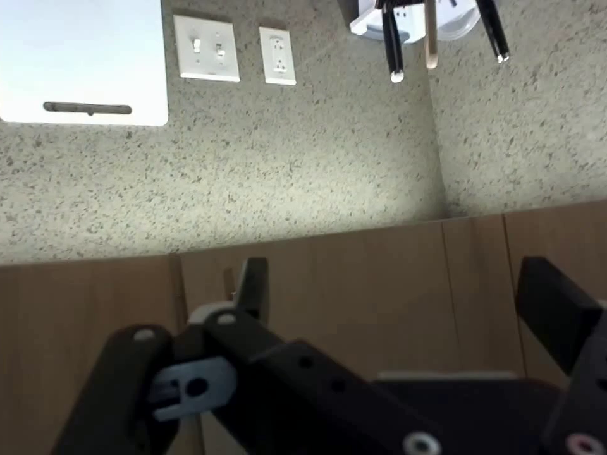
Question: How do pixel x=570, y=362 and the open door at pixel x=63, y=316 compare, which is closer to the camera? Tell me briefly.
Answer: Pixel x=570, y=362 is nearer.

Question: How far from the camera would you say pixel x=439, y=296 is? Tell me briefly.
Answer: Its depth is about 698 mm.

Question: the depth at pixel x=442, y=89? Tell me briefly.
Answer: Somewhere near 1139 mm.

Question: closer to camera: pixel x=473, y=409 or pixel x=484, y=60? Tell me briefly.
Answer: Pixel x=473, y=409.

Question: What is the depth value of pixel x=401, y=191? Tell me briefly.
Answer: It's 1080 mm away.

